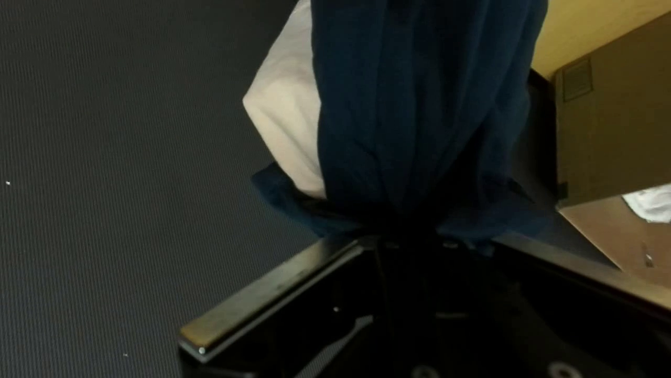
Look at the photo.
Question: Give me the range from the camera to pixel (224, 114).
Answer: 16 inches.

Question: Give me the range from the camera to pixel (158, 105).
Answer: 15 inches.

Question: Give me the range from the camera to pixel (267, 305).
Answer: 4 inches.

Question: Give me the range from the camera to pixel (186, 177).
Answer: 14 inches.

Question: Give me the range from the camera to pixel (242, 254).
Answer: 15 inches.

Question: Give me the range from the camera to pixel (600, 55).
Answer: 21 inches.

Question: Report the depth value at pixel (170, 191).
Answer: 14 inches.

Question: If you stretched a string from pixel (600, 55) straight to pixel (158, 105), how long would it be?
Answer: 23 inches.

